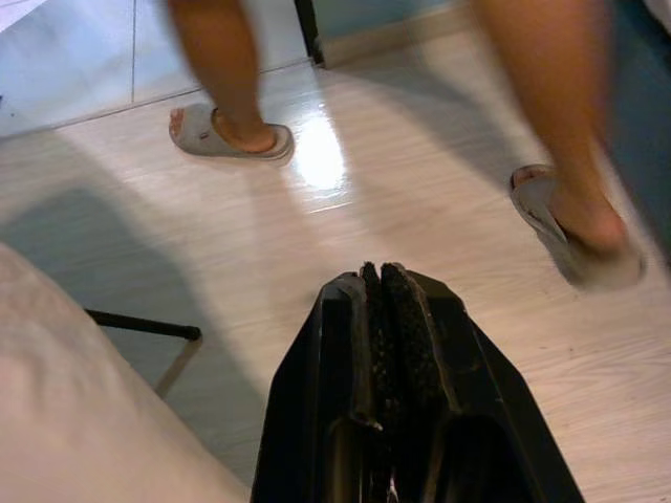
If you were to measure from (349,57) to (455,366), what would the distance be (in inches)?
39.75

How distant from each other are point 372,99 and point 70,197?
0.709 m

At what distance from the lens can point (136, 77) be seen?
42.00 inches

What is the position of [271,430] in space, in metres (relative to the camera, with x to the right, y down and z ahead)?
(-0.009, 0.027, 0.062)

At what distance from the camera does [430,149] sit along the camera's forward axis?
85.2 cm

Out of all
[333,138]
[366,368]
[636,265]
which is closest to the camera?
[366,368]

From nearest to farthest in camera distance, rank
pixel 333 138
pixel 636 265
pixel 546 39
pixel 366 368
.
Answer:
pixel 366 368 → pixel 546 39 → pixel 636 265 → pixel 333 138

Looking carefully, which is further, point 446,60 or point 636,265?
point 446,60

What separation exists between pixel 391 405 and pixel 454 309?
0.91 inches

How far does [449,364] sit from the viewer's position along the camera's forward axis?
66 mm

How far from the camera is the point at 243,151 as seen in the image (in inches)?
34.59

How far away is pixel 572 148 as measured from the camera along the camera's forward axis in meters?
0.527

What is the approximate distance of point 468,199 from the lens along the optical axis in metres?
0.799

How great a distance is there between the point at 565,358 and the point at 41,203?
1.105m

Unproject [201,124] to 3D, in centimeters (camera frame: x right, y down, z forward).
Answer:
(-28.3, -25.8, 90.1)

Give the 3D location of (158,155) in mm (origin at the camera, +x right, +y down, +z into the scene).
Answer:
(-400, -205, 962)

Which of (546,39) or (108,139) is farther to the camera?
(108,139)

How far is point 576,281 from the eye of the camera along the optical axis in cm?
70.3

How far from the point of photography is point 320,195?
0.851 metres

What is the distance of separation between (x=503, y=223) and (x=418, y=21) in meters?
0.490

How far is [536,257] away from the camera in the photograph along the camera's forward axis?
2.414 ft

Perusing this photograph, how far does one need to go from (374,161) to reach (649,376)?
0.580m
